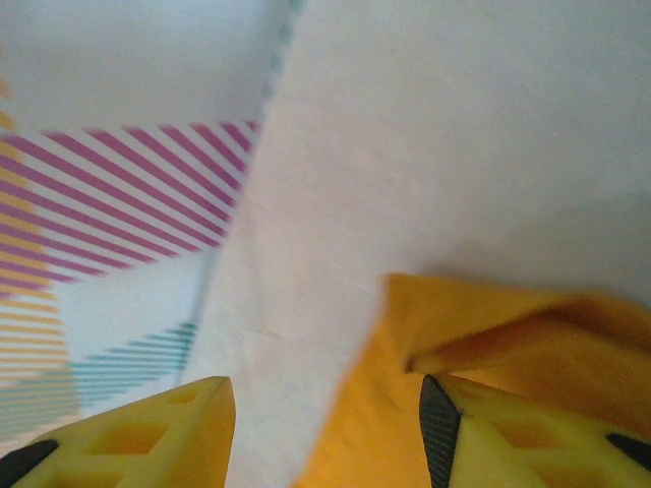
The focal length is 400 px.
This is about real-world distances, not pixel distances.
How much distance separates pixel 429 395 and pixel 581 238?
0.044 m

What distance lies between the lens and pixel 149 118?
0.477ft

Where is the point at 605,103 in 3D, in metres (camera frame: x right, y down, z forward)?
(0.050, -0.025, 0.070)

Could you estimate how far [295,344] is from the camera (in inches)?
6.93

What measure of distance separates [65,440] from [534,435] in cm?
7.9

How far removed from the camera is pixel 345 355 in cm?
14.9

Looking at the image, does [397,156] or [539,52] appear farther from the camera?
[397,156]

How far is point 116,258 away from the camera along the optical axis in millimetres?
195

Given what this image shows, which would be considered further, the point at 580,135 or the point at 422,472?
the point at 422,472

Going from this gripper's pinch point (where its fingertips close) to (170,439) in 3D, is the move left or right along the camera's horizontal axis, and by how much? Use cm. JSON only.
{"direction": "left", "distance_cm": 2.6}

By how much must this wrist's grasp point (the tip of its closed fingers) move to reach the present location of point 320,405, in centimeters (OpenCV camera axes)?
(-0.1, 3.4, 7.8)

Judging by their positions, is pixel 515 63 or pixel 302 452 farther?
pixel 302 452

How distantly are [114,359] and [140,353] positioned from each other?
0.060 feet

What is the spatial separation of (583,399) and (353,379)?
0.263ft

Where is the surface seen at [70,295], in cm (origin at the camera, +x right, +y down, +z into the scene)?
(-12.5, 2.5, 19.8)

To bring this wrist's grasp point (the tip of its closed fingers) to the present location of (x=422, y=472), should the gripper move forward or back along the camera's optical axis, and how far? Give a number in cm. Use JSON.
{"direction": "forward", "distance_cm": 2.7}

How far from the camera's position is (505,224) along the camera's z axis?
0.294 feet

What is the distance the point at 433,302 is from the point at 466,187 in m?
0.029

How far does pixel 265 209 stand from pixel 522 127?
0.108 m

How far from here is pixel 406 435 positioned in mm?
117

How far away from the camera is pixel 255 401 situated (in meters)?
0.226

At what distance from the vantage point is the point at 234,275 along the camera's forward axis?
208 mm

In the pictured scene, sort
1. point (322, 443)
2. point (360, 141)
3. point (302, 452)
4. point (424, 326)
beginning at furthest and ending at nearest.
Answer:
1. point (302, 452)
2. point (322, 443)
3. point (360, 141)
4. point (424, 326)

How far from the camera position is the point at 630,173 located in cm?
7.0

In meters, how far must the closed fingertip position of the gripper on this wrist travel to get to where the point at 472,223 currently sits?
0.054

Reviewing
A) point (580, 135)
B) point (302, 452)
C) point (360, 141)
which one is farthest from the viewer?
point (302, 452)

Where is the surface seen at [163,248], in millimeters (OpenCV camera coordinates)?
(-82, 2, 208)
